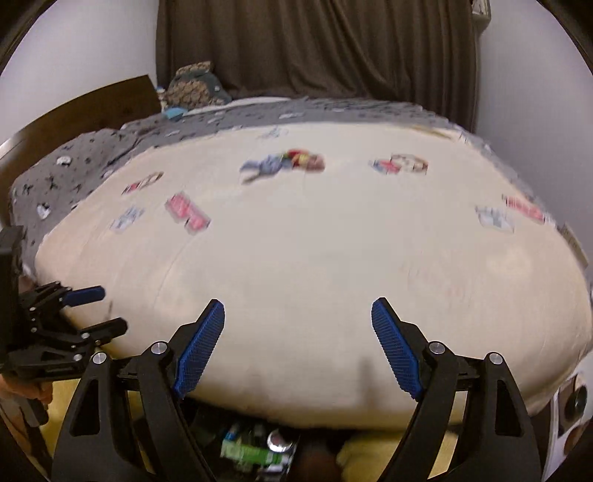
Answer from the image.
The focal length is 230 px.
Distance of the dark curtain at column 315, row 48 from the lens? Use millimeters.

1127 mm

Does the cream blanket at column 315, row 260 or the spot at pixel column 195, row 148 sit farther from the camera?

the spot at pixel column 195, row 148

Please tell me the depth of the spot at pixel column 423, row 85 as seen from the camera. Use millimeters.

1157 mm

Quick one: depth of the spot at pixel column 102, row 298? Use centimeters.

19.4 cm

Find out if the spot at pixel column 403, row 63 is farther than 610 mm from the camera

yes

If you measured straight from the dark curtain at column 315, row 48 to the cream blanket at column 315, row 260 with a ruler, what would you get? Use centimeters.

162.3 cm

